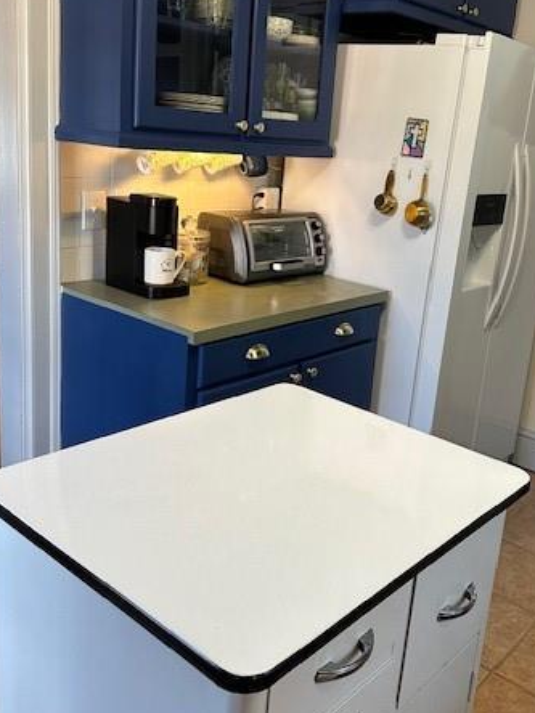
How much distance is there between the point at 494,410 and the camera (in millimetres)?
3154

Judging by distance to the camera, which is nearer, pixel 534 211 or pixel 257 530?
pixel 257 530

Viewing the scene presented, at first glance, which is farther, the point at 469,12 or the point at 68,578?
the point at 469,12

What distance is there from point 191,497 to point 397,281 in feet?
5.60

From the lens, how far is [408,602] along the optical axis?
1121 millimetres

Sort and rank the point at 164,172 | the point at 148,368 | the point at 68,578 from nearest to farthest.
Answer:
the point at 68,578 < the point at 148,368 < the point at 164,172

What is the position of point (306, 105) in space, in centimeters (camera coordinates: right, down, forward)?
(14, -90, 261)

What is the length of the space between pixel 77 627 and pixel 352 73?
218 centimetres

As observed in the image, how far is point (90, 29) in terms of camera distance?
6.87 feet

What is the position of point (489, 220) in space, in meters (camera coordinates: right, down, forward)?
(0.81, -0.50, 2.65)

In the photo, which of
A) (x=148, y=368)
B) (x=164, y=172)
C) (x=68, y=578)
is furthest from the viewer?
(x=164, y=172)

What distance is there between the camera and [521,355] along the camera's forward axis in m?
3.23

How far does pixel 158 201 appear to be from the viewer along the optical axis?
236 cm

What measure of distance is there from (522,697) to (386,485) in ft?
4.06

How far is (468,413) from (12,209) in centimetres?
186

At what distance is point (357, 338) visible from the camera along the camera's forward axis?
106 inches

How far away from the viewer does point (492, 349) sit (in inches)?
117

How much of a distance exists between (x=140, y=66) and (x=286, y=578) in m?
1.57

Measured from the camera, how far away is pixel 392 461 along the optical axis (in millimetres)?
1367

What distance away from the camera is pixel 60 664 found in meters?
1.16

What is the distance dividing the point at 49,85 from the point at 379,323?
55.1 inches

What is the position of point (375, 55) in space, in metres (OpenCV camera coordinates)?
(0.38, -1.07, 2.57)

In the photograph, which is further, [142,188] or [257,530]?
[142,188]
